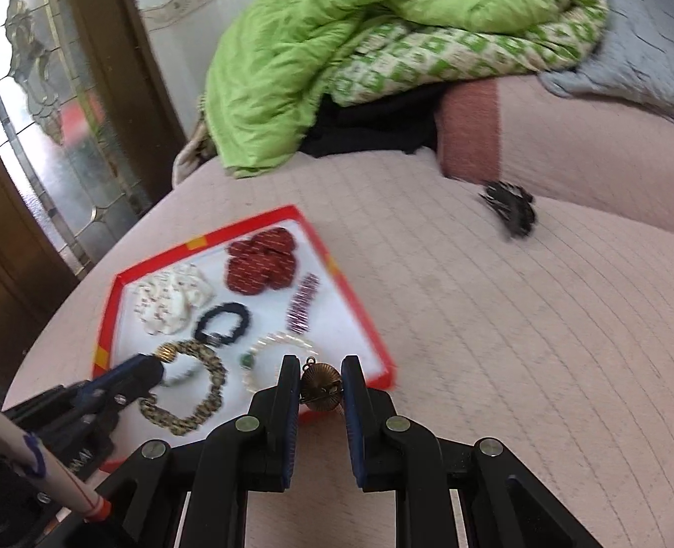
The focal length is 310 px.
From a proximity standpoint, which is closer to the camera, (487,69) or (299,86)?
(487,69)

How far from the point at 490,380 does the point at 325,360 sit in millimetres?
134

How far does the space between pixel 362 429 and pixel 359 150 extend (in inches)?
19.92

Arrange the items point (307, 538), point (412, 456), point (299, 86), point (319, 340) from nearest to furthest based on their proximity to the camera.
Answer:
point (412, 456) → point (307, 538) → point (319, 340) → point (299, 86)

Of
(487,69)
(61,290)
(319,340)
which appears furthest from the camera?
(61,290)

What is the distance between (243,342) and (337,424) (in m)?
0.113

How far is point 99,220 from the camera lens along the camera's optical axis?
0.704 metres

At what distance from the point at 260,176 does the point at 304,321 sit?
0.342 meters

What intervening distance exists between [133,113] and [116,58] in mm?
211

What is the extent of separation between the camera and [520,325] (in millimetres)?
237

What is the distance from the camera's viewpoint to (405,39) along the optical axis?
407mm

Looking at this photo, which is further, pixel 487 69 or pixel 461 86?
pixel 461 86

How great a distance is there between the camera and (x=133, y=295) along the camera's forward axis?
33.5cm

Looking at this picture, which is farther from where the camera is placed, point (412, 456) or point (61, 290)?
point (61, 290)

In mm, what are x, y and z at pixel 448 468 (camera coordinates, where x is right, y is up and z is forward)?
(29, -49, 63)

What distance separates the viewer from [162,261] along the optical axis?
35.2cm

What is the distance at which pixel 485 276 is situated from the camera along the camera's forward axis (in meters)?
0.287

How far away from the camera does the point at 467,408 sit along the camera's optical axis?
7.70 inches

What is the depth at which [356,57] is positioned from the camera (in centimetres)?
45.6

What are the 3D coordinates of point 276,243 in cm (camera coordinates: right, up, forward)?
(-6.2, 3.2, 31.2)

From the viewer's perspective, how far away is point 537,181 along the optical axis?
1.300 feet

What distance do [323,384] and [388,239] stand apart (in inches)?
10.12

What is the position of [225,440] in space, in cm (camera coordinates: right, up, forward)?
(-2.7, -4.1, 6.4)
